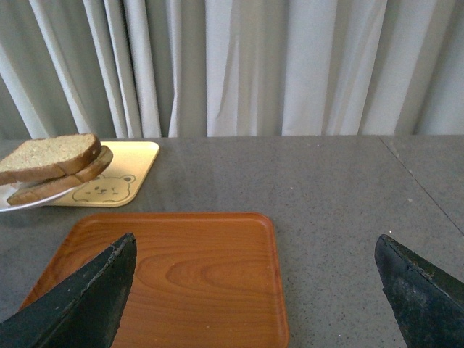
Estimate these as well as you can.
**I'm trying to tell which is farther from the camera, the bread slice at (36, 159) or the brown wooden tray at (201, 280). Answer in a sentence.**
The farther one is the bread slice.

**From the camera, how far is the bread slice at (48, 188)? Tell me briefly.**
42 centimetres from the camera.

